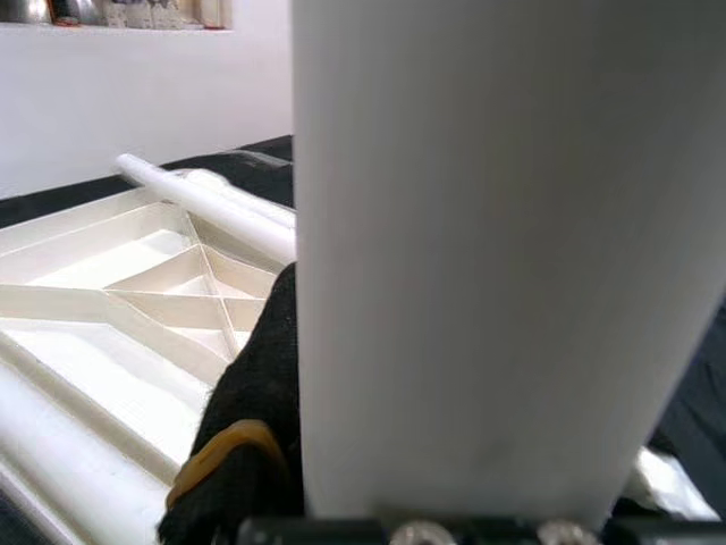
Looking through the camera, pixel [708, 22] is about 1.5 in away.
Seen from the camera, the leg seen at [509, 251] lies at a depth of 1.8 in.
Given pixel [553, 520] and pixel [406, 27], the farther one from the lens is pixel [553, 520].
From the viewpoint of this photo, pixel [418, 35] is 1.6 in away.
